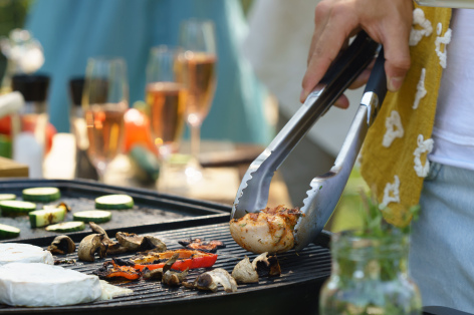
To grasp the wine glass @ x=196, y=81, the gripper must open about 0.2 feet.
The red bell pepper slice @ x=180, y=263 has a depth from the camera of 3.8 feet.
Judging by eye, the wine glass @ x=196, y=81 is 6.6 feet from the camera.
In real life, the wine glass @ x=196, y=81 is about 0.9 feet long.
